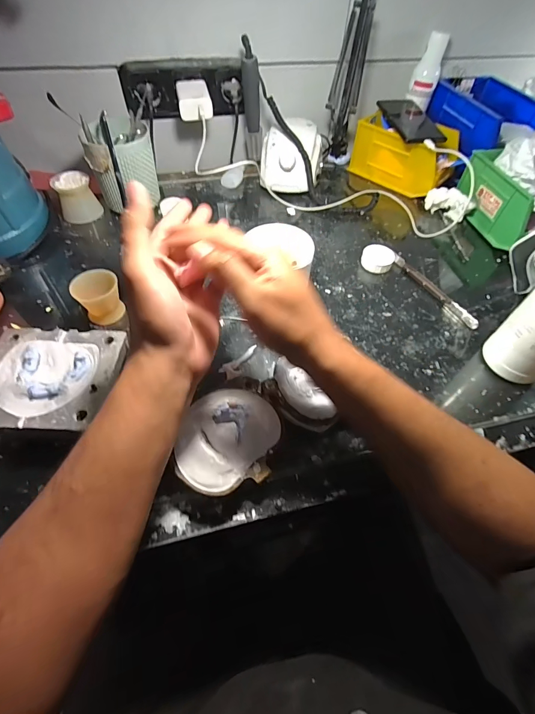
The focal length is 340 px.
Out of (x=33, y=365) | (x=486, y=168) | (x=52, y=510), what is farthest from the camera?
(x=486, y=168)

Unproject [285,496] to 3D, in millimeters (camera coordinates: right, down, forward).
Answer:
(16, 130, 315)

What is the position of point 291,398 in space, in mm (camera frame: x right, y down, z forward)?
(24, 41, 337)

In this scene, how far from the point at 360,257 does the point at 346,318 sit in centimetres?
12.5

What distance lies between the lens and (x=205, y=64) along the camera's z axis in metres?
0.564

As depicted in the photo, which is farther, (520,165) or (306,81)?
(306,81)

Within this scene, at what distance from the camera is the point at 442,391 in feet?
1.280

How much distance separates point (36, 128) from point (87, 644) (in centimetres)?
70.9

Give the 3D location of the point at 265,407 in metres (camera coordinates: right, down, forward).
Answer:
(-0.001, 0.049, 0.328)

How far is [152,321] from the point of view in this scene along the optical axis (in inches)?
9.12

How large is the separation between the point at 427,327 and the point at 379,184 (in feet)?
1.167

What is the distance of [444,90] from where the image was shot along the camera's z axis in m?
0.658

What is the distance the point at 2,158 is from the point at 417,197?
642mm

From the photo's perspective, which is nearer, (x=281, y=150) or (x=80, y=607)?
(x=80, y=607)

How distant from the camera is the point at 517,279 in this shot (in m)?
0.473

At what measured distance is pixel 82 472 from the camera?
22.1cm

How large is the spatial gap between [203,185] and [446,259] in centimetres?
49.1

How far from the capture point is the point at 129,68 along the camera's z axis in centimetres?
54.7

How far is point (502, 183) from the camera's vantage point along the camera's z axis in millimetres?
527

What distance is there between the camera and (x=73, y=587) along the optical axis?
0.700 ft

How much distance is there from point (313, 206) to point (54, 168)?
46.5cm

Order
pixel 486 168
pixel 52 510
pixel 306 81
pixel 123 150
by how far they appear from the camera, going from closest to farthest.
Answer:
pixel 52 510, pixel 123 150, pixel 486 168, pixel 306 81
